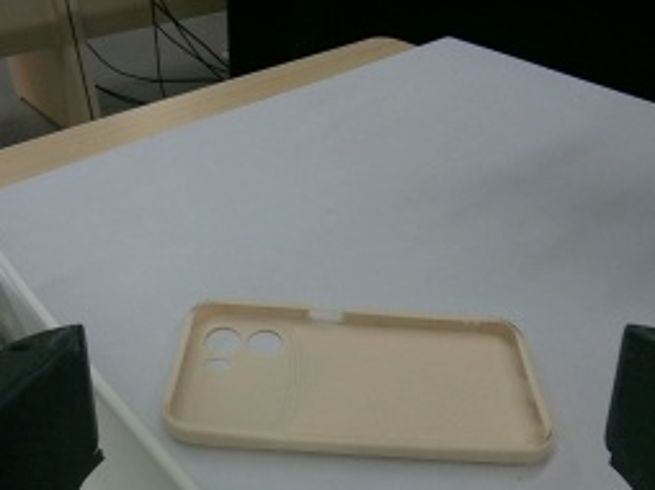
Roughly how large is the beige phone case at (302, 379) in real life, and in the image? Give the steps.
Actual span ~ 17.0 cm
Edge pixels: (173, 371), (541, 394)
Span in the image = sqrt((541 - 173)**2 + (394 - 371)**2) = 369 px
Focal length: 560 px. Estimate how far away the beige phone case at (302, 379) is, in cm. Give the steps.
Depth = focal length * actual span / span in the image = 560 * 17.0 / 369 = 25.8 cm
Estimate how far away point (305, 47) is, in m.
1.496
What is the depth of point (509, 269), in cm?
33.5
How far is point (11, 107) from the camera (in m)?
2.014
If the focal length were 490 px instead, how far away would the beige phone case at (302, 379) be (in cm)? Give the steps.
Depth = focal length * actual span / span in the image = 490 * 17.0 / 369 = 22.6 cm
